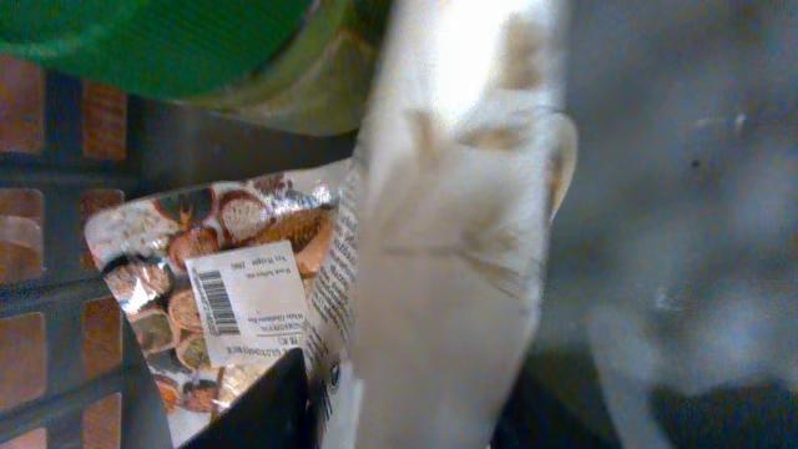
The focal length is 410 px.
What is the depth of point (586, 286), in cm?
11.1
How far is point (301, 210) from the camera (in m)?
0.12
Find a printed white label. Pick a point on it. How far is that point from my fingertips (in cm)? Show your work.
Where the fingertips would meet: at (395, 368), depth: about 9.5 cm
Printed white label: at (245, 280), depth: about 12.5 cm
Forward = object depth - fingertip depth = 12.5 - 9.5 = 3.0 cm
Right of the fingertips: about -4.7 cm
Down from the fingertips: about -1.7 cm
Distance = sqrt(forward^2 + right^2 + down^2) = sqrt(3.0^2 + (-4.7)^2 + (-1.7)^2) = 5.8 cm
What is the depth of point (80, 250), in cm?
12.5
